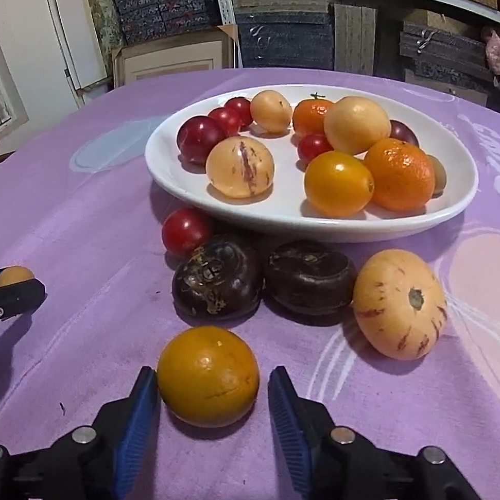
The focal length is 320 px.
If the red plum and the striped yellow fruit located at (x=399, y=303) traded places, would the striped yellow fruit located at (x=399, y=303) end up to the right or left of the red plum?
left
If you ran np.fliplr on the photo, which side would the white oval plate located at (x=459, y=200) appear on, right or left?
left
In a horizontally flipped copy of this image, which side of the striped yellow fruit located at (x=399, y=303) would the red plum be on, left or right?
right
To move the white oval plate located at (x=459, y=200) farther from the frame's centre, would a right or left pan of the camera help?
left
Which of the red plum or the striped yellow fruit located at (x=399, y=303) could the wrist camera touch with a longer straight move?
the red plum
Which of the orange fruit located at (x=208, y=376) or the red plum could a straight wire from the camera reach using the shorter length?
the orange fruit
